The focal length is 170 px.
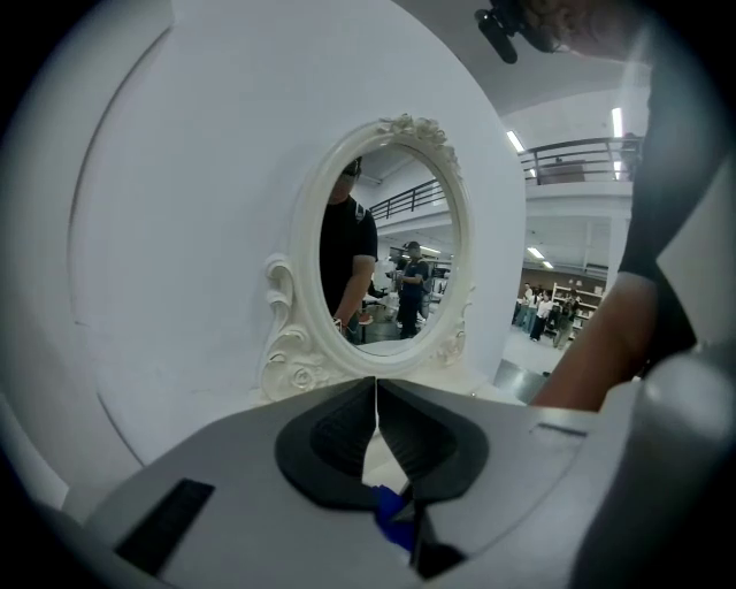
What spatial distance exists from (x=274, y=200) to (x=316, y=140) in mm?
157

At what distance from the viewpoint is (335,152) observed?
0.904ft

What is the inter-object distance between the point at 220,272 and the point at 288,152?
26.6cm

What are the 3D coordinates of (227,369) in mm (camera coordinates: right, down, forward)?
(-310, 165, 293)

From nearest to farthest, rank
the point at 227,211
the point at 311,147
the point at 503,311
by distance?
the point at 227,211
the point at 311,147
the point at 503,311

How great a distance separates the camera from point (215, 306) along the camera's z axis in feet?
0.88

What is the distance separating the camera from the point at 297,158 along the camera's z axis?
276 millimetres

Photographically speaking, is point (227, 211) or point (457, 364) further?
point (457, 364)

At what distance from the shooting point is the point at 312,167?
0.28 metres

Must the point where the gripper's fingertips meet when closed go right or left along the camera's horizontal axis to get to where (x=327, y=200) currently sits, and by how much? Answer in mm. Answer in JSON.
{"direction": "left", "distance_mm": 90}

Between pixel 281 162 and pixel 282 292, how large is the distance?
0.26 metres

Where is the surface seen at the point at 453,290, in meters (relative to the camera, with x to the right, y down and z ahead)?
(0.283, -0.011, 0.558)

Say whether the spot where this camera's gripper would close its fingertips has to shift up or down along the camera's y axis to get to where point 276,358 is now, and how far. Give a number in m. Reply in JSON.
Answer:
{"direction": "down", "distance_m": 0.075}

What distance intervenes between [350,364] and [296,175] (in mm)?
418

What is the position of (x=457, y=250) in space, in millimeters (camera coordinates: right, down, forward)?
(295, -150, 548)

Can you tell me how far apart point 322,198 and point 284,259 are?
0.430 ft

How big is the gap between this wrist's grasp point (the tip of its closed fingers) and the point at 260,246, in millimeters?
316

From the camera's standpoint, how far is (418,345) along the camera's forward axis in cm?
51.7

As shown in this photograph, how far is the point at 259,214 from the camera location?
0.28 m

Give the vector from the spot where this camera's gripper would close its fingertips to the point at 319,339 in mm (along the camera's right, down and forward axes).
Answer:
(-112, 40, 224)

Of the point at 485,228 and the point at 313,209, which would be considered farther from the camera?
the point at 485,228

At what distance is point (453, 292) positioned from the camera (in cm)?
55.7

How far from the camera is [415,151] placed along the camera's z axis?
38.7cm

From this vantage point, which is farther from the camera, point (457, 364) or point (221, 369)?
point (457, 364)

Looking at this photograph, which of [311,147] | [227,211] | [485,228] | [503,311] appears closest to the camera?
[227,211]

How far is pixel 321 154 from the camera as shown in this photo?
11.50 inches

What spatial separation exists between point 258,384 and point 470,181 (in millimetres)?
876
